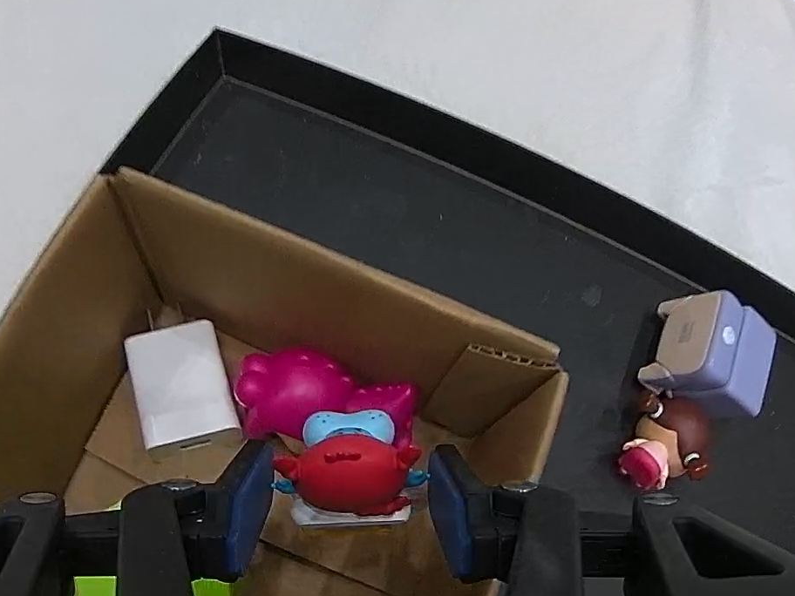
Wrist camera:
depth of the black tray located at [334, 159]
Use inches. Approximately 12.2 inches.
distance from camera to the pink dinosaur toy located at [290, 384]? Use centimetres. 22.5 centimetres from the camera.
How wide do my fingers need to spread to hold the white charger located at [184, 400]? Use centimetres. Best guess: 3.6 centimetres.
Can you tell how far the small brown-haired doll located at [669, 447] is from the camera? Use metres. About 0.247 metres.
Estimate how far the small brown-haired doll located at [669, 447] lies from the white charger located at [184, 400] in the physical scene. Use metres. Close to 0.198 metres.
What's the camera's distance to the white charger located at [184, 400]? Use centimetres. Depth: 23.4 centimetres.
